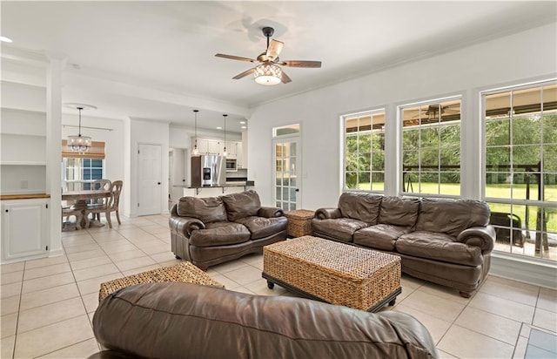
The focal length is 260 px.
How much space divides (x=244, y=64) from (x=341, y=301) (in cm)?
369

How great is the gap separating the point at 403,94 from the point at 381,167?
4.01ft

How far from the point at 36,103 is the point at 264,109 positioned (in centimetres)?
426

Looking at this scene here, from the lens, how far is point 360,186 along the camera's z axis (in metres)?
4.80

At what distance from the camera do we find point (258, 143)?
6.68m

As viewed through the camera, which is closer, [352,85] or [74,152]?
[352,85]

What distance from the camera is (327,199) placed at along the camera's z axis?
16.8 ft

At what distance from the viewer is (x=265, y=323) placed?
0.64 metres

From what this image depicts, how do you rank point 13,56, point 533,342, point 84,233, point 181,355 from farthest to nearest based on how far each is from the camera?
point 84,233 → point 13,56 → point 533,342 → point 181,355

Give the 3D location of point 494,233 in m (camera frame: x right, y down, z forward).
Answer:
(2.55, 0.63, 3.07)

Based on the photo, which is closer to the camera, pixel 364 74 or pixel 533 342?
pixel 533 342

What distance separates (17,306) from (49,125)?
2.56 m

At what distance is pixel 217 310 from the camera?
68 cm

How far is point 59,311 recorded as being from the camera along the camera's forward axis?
2322 millimetres

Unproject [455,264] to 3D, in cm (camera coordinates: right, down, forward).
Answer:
(182, 87, 268)

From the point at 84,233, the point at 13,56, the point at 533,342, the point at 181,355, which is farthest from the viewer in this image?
the point at 84,233

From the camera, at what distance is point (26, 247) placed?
11.9 ft

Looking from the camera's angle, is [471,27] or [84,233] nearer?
[471,27]

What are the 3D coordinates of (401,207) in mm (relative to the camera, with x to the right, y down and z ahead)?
(1779, 409, 3760)

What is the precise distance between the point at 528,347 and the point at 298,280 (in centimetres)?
173

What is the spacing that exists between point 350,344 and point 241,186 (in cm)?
659

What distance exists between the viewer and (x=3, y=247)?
136 inches

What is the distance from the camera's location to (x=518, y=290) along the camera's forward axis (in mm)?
2801
